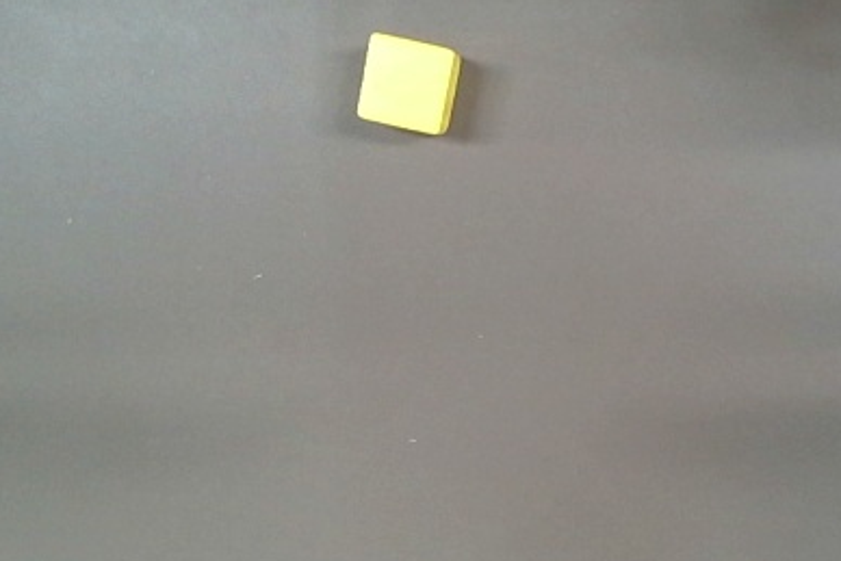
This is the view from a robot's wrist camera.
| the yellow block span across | 5cm |
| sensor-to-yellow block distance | 49cm |
